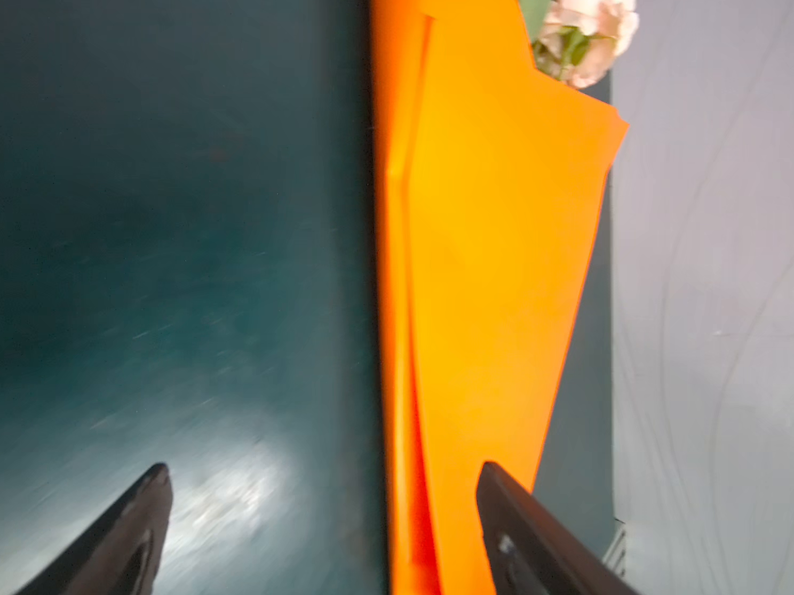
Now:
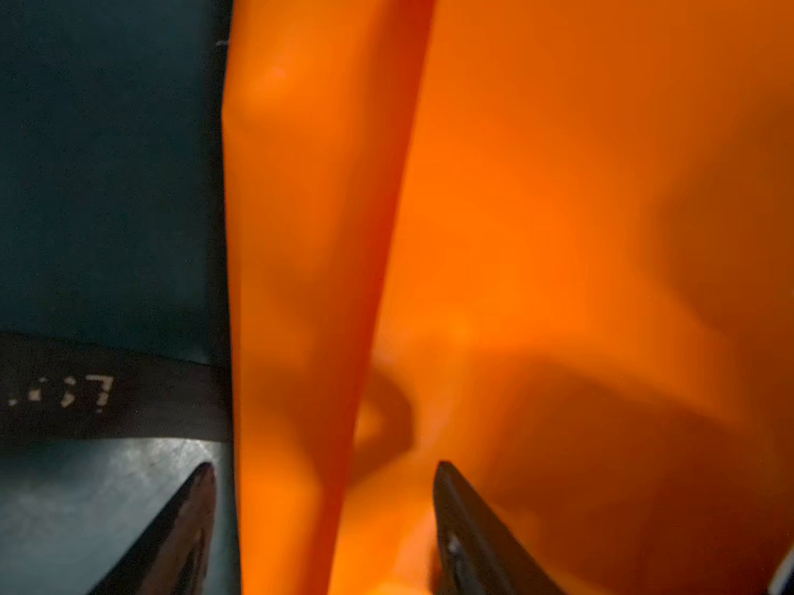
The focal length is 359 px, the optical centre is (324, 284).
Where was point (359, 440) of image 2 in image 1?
out of view
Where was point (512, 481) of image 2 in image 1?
out of view
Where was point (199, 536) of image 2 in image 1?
on the gripper
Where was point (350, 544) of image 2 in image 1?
out of view
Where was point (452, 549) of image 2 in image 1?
on the gripper
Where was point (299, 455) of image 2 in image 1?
out of view
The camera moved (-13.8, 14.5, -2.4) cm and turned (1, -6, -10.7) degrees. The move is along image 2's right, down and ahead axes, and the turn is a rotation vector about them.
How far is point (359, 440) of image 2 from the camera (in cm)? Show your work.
Same point in image 1: out of view, so can't triangulate
Estimated depth: about 11.3 cm
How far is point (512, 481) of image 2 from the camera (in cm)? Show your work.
Same point in image 1: out of view, so can't triangulate
Estimated depth: about 11.9 cm
